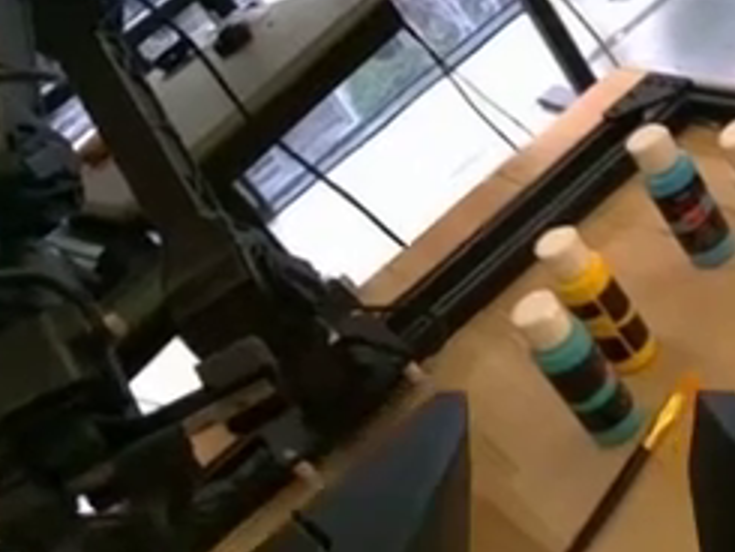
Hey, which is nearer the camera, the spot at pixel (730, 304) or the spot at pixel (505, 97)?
The spot at pixel (730, 304)

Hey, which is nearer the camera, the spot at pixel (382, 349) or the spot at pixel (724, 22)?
The spot at pixel (382, 349)

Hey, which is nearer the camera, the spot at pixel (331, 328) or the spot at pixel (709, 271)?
The spot at pixel (709, 271)

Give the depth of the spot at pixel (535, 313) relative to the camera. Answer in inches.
20.3 inches

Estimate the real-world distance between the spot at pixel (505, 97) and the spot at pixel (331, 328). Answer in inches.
106.7 inches

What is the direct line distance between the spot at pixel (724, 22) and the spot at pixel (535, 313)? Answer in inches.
103.4 inches

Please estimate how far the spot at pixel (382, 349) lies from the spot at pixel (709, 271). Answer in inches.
9.7 inches

